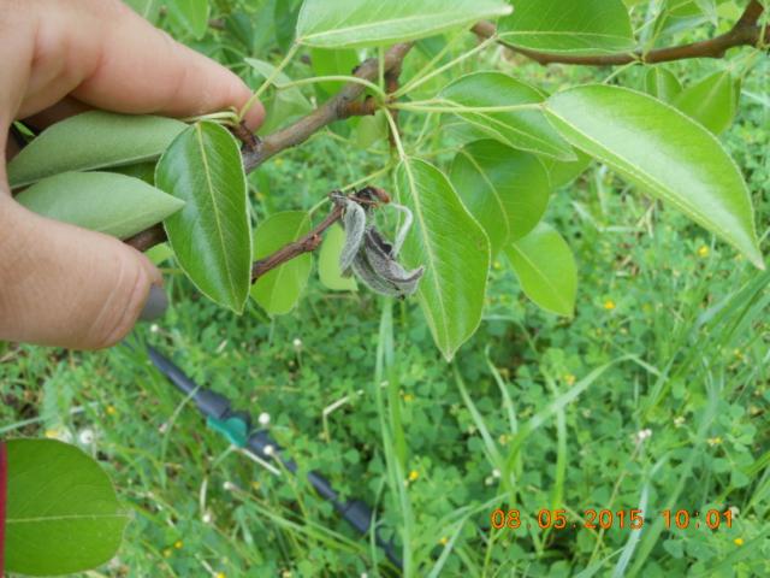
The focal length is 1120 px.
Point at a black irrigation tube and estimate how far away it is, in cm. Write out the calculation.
Position in the image: (267, 449)
Edge pixels: (147, 351), (400, 558)
Size in pixels = sqrt((400 - 147)^2 + (558 - 351)^2) = 327 px
True size: about 27.0 cm
Depth = focal length * true size / size in pixels = 1120 * 27.0 / 327 = 92.5 cm
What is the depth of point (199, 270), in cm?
52.1
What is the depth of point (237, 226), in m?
0.51
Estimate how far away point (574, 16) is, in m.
0.54
